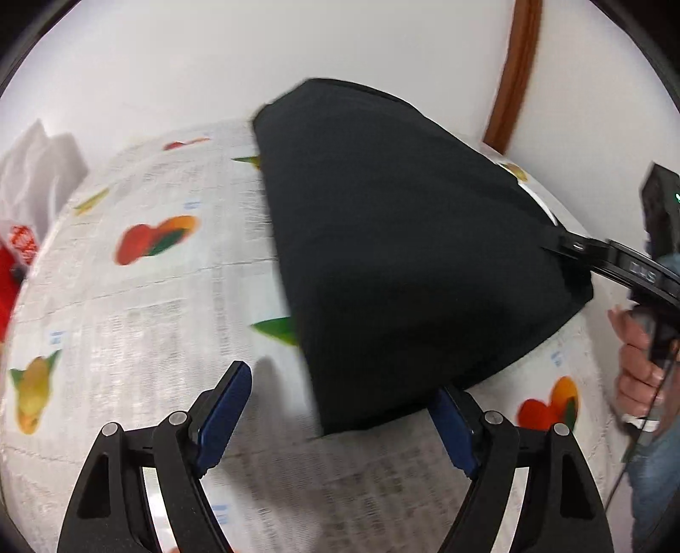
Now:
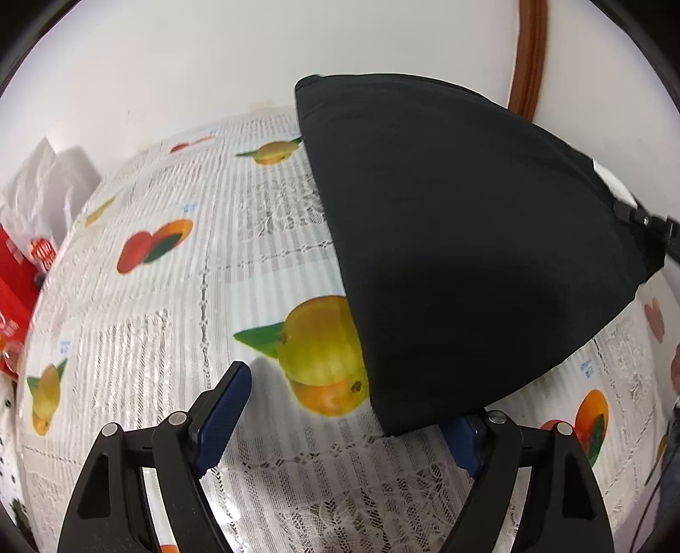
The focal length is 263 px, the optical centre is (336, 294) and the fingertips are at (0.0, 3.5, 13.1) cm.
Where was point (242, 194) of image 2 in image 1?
[248, 196]
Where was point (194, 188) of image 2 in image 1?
[197, 186]
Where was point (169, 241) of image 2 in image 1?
[174, 235]
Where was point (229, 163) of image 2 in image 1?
[230, 165]
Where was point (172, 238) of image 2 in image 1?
[177, 233]
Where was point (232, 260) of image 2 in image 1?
[244, 256]
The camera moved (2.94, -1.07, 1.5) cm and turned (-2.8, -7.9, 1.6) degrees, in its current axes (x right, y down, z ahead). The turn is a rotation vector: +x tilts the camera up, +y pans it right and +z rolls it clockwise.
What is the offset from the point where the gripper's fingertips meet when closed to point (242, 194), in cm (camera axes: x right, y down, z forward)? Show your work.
In image 1: (248, 196)
Lens distortion: large, but it mostly cancels out here
Corrected for the turn = (248, 196) rotated by (2.8, 7.9, -1.6) degrees = (283, 187)
Parallax in x = 283 − 242 = 41 px
Pixels from centre = 283 − 336 = -53 px
Depth = (focal length × move right − pixels from centre × move ahead) / parallax = (263 × 2.94 − (-53) × 1.5) / 41 = (773.22 − (-79.5)) / 41 = 852.72 / 41 = 20.8 cm
Right of the camera ≈ -8.2 cm
Down from the camera ≈ -8.8 cm
Offset = (right, down, depth) − fingertips = (-8.2, -8.8, 20.8) − (0.0, 3.5, 13.1) = (-8.2, -12.3, 7.7) cm
Would the fingertips close on that exact spot? no
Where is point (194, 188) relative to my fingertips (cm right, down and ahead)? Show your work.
In image 1: (197, 186)
Lens distortion: large, but it mostly cancels out here
Corrected for the turn = (197, 186) rotated by (2.8, 7.9, -1.6) degrees = (235, 181)
Parallax in x = 235 − 194 = 41 px
Pixels from centre = 235 − 336 = -101 px
Depth = (focal length × move right − pixels from centre × move ahead) / parallax = (263 × 2.94 − (-101) × 1.5) / 41 = (773.22 − (-151.5)) / 41 = 924.72 / 41 = 22.6 cm
Right of the camera ≈ -14.6 cm
Down from the camera ≈ -10.9 cm
Offset = (right, down, depth) − fingertips = (-14.6, -10.9, 22.6) − (0.0, 3.5, 13.1) = (-14.6, -14.4, 9.5) cm
Would the fingertips close on that exact spot? no
